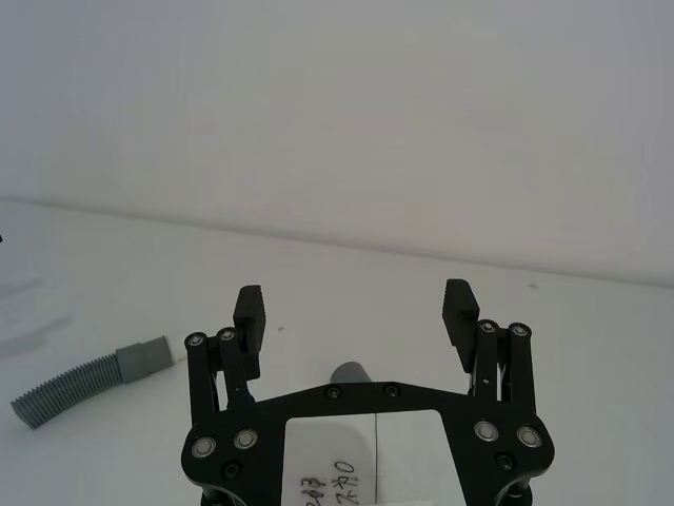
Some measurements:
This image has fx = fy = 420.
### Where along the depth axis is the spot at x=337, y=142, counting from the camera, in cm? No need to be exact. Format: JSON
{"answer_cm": 42}

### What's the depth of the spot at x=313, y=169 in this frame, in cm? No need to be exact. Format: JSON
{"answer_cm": 44}

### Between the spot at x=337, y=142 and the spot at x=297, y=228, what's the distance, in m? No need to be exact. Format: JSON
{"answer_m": 0.12}

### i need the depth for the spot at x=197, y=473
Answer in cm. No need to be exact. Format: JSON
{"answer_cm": 10}

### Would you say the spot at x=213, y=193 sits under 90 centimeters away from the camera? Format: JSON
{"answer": true}

